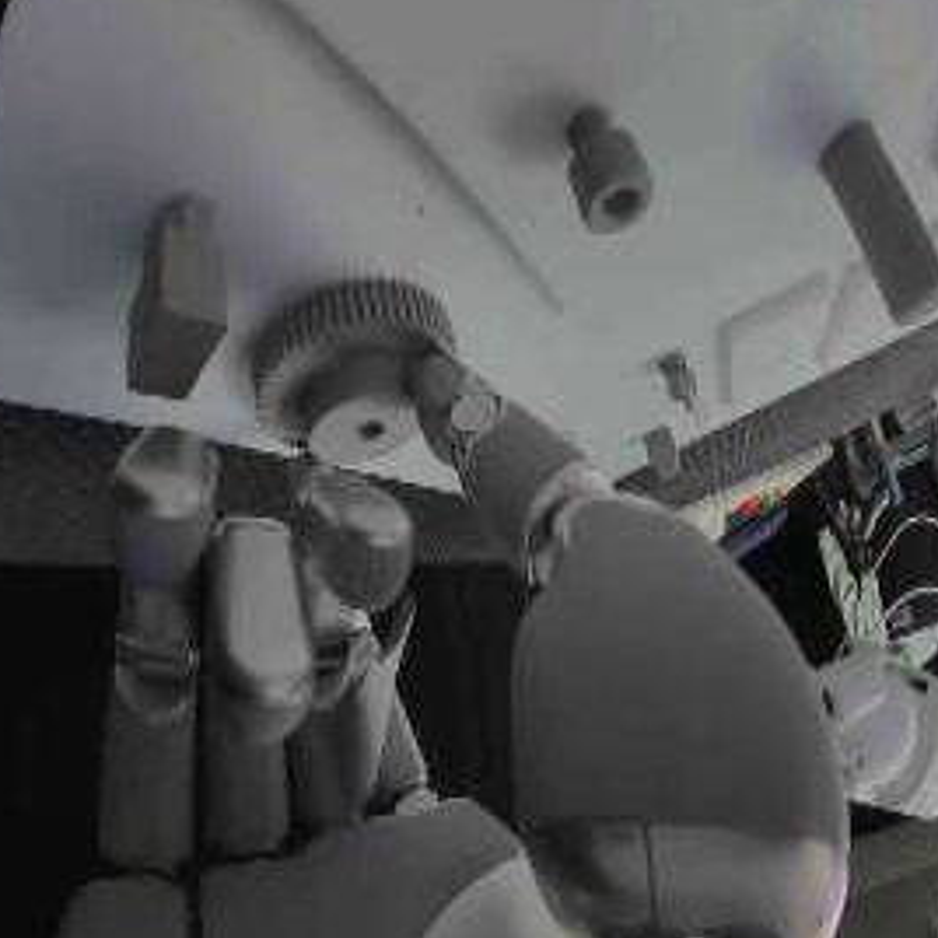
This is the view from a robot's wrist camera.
If a pointer landed on the small block @ [176, 288] when it was meant for the short peg, which direction would correct it, right or left? -> right
If a zoomed-in crop is centered on the short peg and I want it on the small block @ [176, 288] instead, which way do I slide the crop, right or left? -> left
